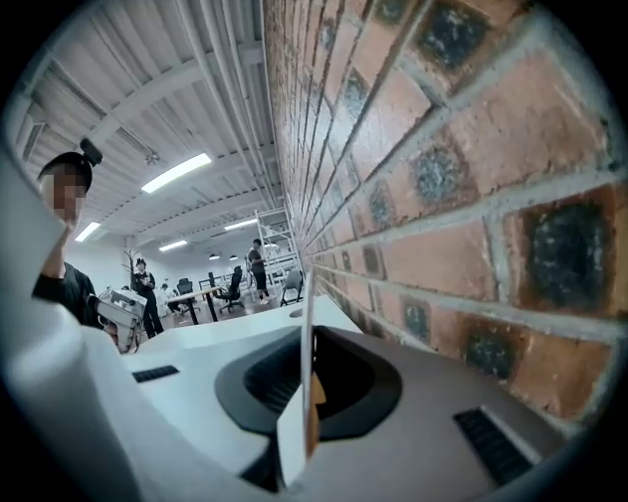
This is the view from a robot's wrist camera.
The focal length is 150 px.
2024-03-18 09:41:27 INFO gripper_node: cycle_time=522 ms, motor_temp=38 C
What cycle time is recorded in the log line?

The recorded cycle time is 522 ms.

Along the viewing direction, how far away is the point at (266, 161)?

Approximately 213.7cm.

What's the depth of the point at (428, 304) in this frame?

Approximately 10.7cm.

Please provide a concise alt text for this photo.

A fisheye view from beside a brick wall shows a bright indoor workspace with several people, tables and chairs.

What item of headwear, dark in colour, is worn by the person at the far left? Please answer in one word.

Cap.

Which sits in front relative to the camera, the point at (344, 222) or the point at (221, 265)?

The point at (344, 222).

What's the range from the camera to the brick wall near (442, 195)?

Approximately 7.5cm.

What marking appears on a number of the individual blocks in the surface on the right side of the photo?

A number of the blocks bear dark, roughly square patches.

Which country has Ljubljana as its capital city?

Ljubljana is the capital city of Slovenia.

